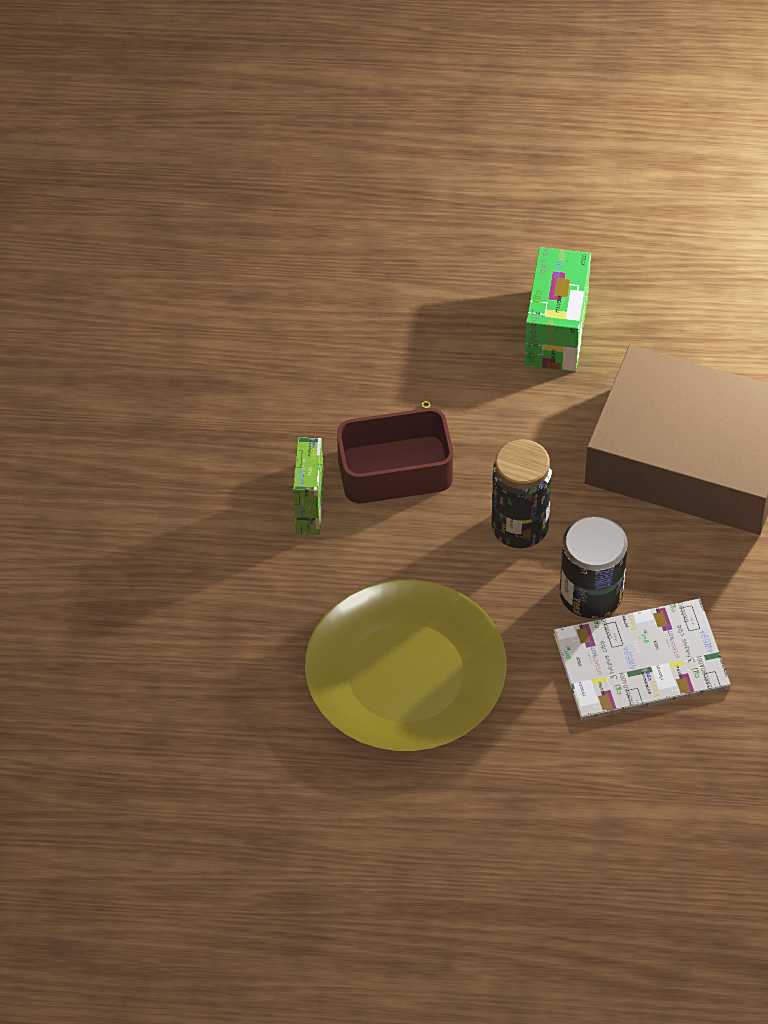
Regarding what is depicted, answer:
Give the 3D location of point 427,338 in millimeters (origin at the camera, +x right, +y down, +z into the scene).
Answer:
(54, -215, 3741)

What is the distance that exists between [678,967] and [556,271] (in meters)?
0.905

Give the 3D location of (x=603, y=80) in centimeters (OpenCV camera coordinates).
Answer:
(29.0, -56.9, 398.1)

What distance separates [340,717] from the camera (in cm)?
341.2

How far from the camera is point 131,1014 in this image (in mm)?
3228

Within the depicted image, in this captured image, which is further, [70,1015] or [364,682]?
[364,682]

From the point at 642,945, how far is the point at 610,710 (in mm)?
291

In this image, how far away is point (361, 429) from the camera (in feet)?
11.865

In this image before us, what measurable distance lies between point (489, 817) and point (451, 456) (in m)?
0.460

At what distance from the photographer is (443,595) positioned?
137.85 inches

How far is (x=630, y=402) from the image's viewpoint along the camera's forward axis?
358.5 centimetres

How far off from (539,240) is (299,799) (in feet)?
2.813

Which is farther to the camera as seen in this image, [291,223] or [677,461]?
[291,223]

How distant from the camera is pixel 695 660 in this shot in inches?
136.12

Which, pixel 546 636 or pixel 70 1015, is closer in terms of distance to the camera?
pixel 70 1015

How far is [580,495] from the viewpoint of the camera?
3.603 m

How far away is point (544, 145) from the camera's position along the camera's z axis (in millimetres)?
3918

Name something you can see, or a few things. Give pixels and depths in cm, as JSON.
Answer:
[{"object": "box", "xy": [557, 309], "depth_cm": 365.4}, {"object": "bin", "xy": [395, 455], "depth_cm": 363.7}]
